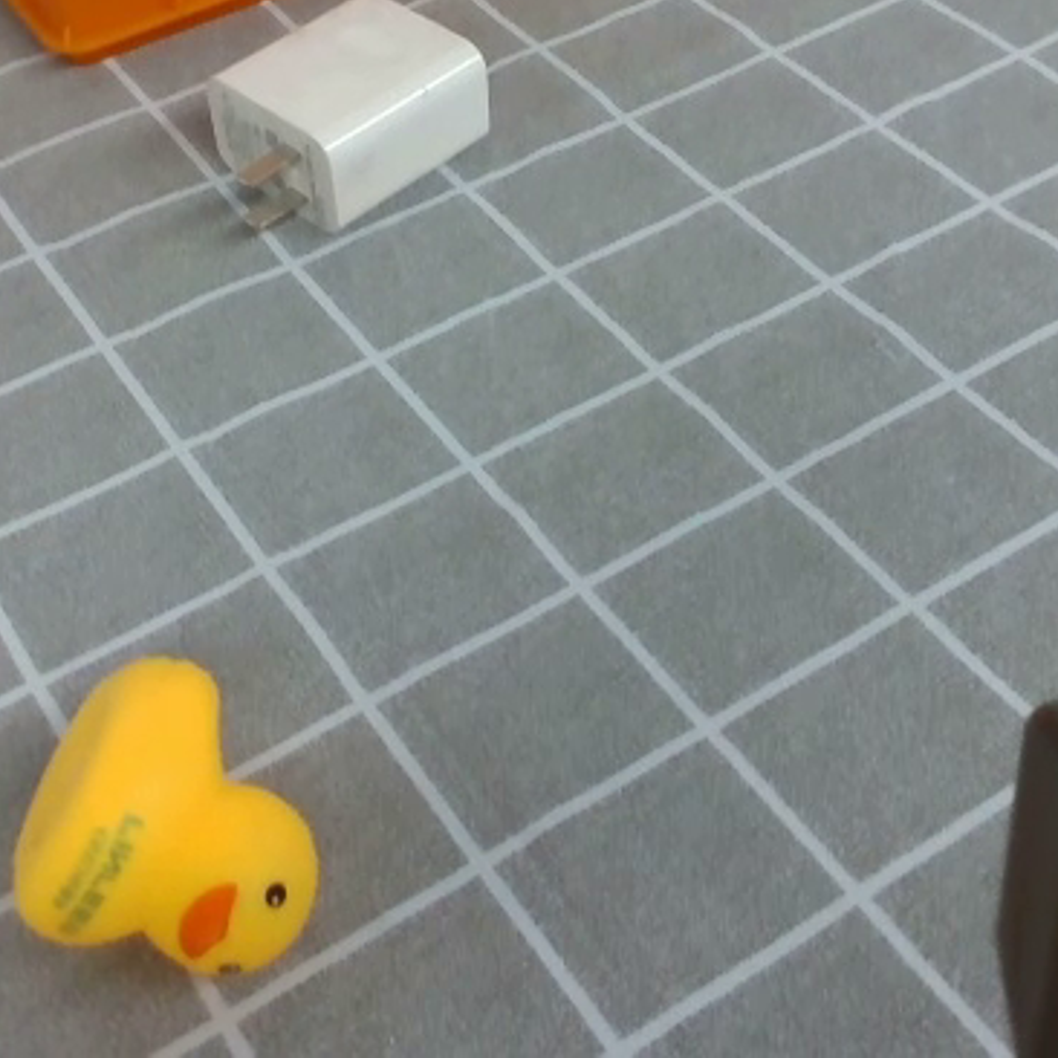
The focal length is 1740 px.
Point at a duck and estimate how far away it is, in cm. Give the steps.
Location: (160, 848)
Opposite edges: (37, 783), (314, 842)
Apparent size = sqrt((314 - 37)^2 + (842 - 783)^2) = 283 px
Physical size: about 4.5 cm
Depth = focal length * physical size / apparent size = 1740 * 4.5 / 283 = 27.7 cm
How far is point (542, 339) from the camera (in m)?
0.39
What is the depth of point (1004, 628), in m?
0.33
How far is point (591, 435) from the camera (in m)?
0.37
